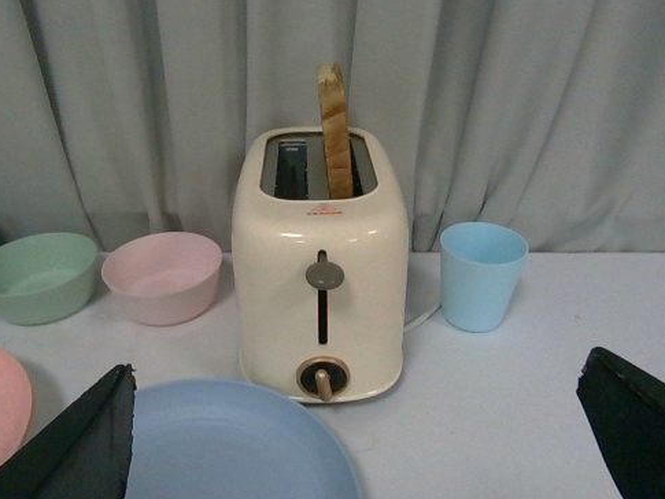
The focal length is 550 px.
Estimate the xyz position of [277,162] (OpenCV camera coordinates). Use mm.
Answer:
(-47, -75, 466)

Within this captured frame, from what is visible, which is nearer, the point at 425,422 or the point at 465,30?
the point at 425,422

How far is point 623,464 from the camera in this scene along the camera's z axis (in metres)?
0.09

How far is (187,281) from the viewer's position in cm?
57.5

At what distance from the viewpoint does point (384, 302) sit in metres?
0.39

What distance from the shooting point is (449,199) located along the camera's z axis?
0.59m

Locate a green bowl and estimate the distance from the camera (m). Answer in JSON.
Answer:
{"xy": [34, 274], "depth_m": 0.569}

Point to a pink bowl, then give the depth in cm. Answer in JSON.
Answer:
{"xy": [163, 277], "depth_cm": 58.1}

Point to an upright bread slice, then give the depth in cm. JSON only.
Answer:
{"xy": [335, 136], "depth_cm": 41.7}

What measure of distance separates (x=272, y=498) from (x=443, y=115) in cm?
37.6

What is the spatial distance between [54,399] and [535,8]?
0.52 meters

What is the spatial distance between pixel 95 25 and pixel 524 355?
0.48 meters

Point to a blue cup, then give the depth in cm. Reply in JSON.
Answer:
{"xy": [483, 274], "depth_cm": 47.7}

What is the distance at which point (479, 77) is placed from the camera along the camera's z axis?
0.51m

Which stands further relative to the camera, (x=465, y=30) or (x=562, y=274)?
(x=562, y=274)

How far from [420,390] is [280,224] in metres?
0.19

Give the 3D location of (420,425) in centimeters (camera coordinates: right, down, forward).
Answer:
(6.7, 13.5, 42.6)

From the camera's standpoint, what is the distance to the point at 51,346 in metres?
0.49

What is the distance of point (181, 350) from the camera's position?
19.31 inches

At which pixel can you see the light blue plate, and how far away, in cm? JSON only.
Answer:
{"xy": [237, 472], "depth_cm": 37.7}

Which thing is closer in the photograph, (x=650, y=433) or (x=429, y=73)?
(x=650, y=433)

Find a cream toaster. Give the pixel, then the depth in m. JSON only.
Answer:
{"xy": [321, 266], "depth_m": 0.352}

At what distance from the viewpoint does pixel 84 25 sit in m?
0.48
